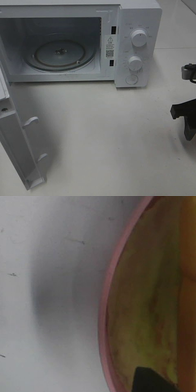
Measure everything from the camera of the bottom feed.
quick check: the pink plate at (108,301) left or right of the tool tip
right
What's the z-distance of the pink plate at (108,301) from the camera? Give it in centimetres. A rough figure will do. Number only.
17
